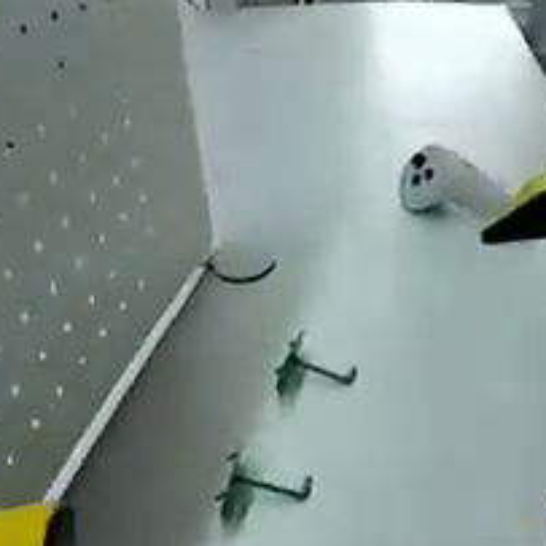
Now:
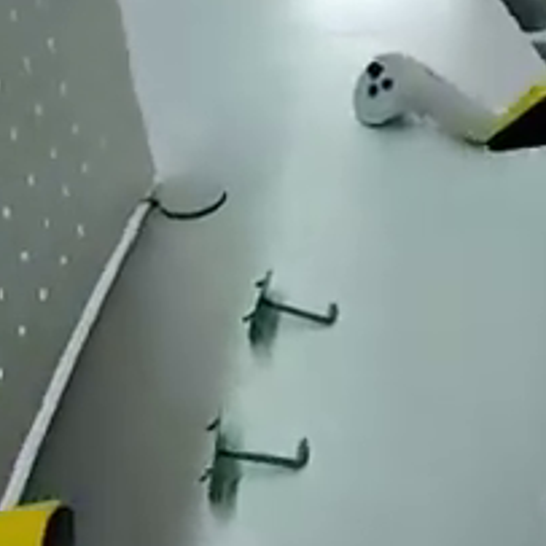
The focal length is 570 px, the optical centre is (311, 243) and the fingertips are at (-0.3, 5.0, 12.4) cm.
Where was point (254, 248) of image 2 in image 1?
[293, 309]
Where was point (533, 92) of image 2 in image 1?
[526, 190]
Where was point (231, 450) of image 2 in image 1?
[245, 477]
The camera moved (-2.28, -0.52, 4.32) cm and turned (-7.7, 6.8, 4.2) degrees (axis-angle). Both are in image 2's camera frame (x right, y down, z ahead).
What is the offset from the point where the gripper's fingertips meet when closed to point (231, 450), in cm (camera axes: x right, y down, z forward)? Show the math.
Same point in image 1: (245, 477)
Lens distortion: too large to triangulate
Depth ≈ 23.7 cm
Right of the camera ≈ -3.5 cm
Down from the camera ≈ 9.1 cm
Offset = (right, down, depth) − fingertips = (-3.5, 9.1, 23.7) − (-0.3, 5.0, 12.4) = (-3.2, 4.1, 11.3) cm
Would closing now pinch that exact spot? no
